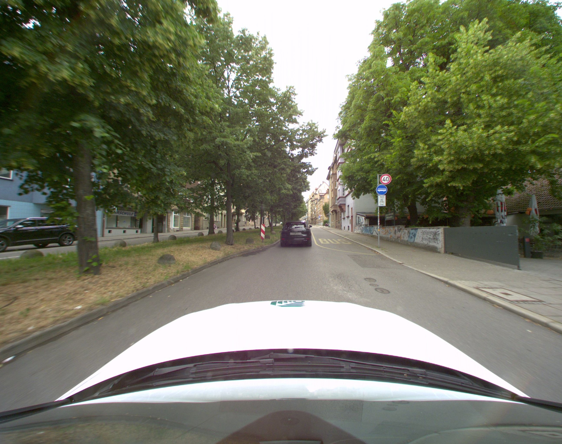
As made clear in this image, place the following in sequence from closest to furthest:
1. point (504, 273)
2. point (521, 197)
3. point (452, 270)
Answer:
point (504, 273) < point (452, 270) < point (521, 197)

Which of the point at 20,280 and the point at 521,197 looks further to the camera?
the point at 521,197

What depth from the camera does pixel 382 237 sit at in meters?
17.3

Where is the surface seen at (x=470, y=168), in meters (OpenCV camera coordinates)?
(7.76, -2.15, 8.79)

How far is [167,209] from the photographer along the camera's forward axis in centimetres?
687

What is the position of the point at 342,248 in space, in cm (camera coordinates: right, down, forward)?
(327, 158, 1202)

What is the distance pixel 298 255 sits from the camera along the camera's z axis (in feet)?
31.1

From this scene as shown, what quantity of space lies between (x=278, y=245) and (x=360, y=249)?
5.17 metres

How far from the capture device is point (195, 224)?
38.0 meters

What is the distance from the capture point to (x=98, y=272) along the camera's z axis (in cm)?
470

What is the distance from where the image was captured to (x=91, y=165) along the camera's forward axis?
4.54m

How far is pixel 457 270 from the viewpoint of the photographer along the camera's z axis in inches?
255

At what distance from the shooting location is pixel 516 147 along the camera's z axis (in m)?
8.33

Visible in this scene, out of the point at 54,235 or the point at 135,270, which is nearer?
the point at 135,270

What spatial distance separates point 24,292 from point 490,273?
35.7 feet

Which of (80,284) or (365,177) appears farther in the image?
(365,177)

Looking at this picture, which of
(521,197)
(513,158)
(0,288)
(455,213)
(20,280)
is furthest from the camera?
(521,197)

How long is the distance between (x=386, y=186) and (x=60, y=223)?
15629mm

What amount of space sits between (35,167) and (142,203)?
3.14 m

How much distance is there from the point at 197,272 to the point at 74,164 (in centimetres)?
386

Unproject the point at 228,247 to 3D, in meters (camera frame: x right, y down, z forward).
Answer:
(-2.88, 1.34, 10.74)

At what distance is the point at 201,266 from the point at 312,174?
8058 millimetres

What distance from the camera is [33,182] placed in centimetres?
451
